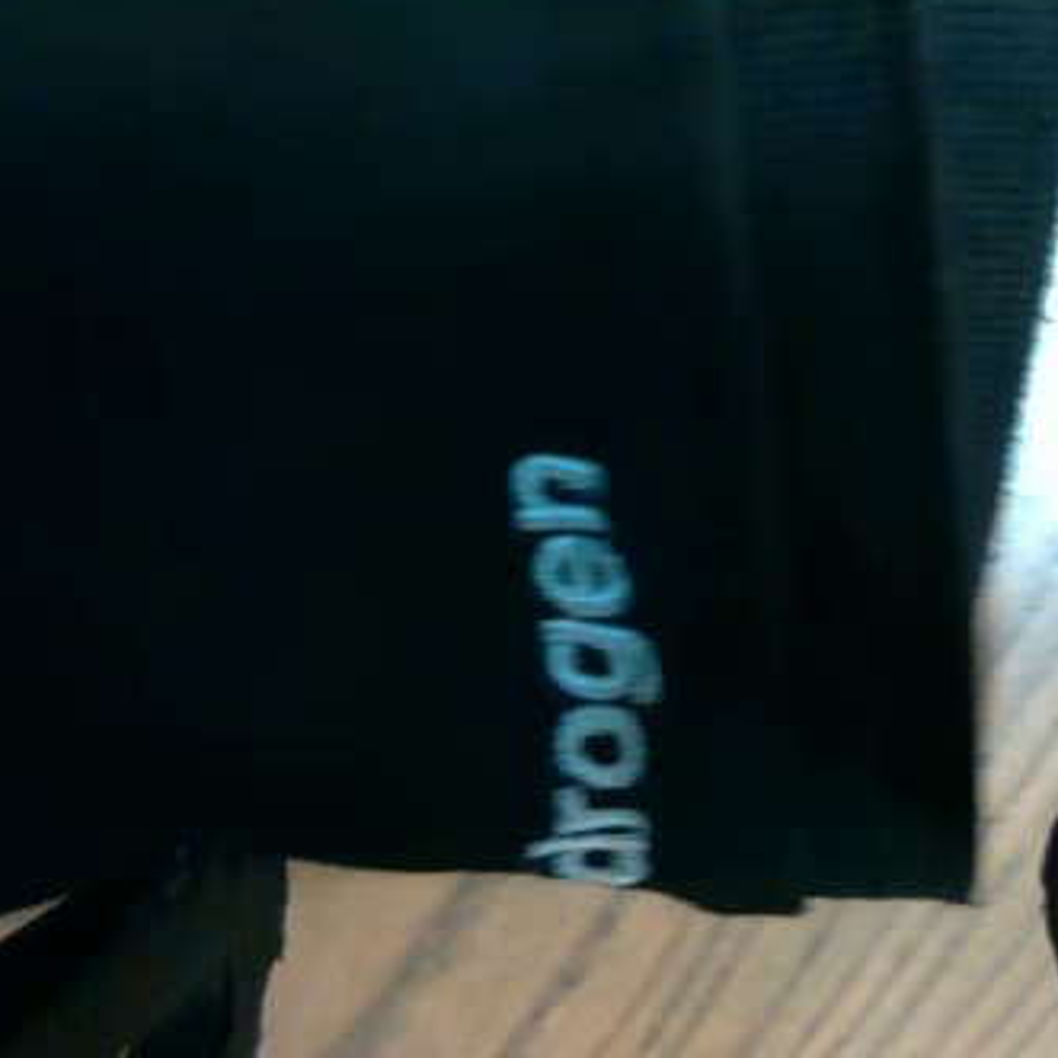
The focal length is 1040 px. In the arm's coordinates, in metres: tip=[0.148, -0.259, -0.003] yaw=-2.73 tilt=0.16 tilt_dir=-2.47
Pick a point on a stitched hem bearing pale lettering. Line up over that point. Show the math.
Stitched hem bearing pale lettering: at (570, 660)
Where the gripper would land: (658, 851)
Gap right in the image ≈ -0.008 m
Gap up in the image ≈ 0.026 m
Image right, in the arm's axes = (cos(yaw), sin(yaw)) = (cos(-2.73), sin(-2.73)) = (-0.916, -0.400)
Image up, in the arm's axes = (-sin(yaw), cos(yaw)) = (0.400, -0.916)
Move = gap right × image right + gap up × image up = -0.008 × (-0.916, -0.400) + 0.026 × (0.400, -0.916) = (0.018, -0.021) m
Target = tip + move = (0.148, -0.259) + (0.018, -0.021) = (0.166, -0.280) m
Distance to move = √(0.018² + (-0.021)²) = 0.028 m
Lined up before the move (within 0.02 m)? 0.028 ≥ 0.02, so no
